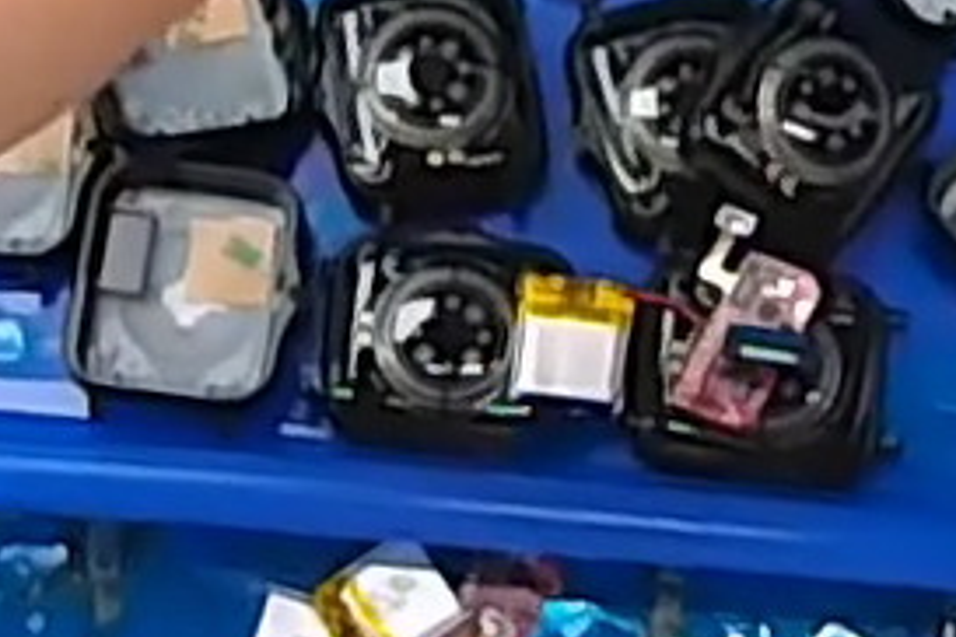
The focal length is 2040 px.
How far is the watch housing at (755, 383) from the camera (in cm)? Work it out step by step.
Edges: (625, 370), (886, 370)
Actual size ≈ 4.4 cm
Size in pixels = 886 - 625 = 261 px
Depth = focal length × actual size / size in pixels = 2040 × 4.4 / 261 = 34.4 cm
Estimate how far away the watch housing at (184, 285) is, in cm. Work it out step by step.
Edges: (184, 165), (184, 404)
Actual size ≈ 4.1 cm
Size in pixels = 404 - 165 = 239 px
Depth = focal length × actual size / size in pixels = 2040 × 4.1 / 239 = 35.0 cm
